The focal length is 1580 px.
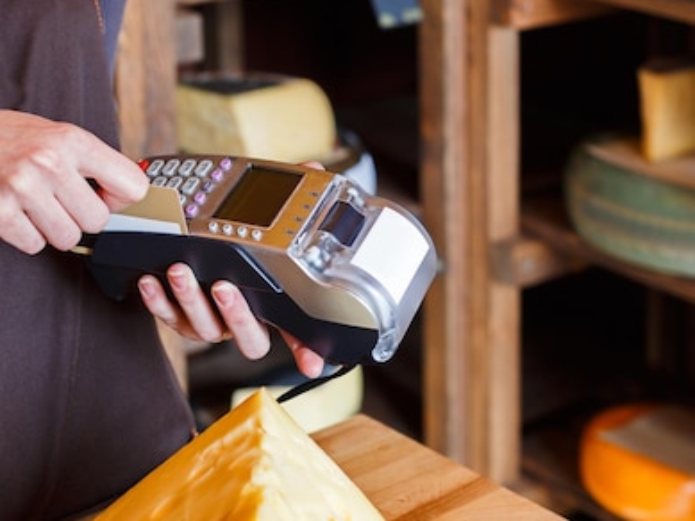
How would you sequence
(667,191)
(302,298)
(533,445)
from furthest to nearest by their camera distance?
(533,445), (667,191), (302,298)

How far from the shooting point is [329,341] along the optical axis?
103cm

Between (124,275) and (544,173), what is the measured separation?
1.57 metres

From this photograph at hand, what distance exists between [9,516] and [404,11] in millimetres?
1312

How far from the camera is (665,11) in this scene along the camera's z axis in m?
2.07

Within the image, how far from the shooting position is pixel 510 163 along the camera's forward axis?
242 centimetres

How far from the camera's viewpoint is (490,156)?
241 cm

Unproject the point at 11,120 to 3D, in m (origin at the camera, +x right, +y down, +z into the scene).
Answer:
(-0.20, -0.08, 0.96)

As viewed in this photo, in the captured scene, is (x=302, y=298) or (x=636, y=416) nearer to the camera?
(x=302, y=298)

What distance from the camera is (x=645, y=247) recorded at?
2.18 meters

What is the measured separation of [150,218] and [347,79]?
1.93 metres

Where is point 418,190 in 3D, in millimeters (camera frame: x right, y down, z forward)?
(115, -114, 2558)

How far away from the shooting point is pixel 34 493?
1158mm

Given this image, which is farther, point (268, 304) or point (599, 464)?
point (599, 464)

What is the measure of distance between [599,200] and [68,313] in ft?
4.05

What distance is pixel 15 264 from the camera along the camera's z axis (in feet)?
3.73

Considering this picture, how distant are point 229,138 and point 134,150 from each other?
191 mm

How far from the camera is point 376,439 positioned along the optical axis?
116 cm

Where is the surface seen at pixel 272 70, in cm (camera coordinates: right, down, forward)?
(-14, -35, 291)

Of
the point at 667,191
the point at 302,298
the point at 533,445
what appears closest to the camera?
the point at 302,298

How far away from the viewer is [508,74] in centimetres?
237

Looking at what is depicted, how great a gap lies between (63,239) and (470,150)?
59.4 inches

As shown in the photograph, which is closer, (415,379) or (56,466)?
(56,466)
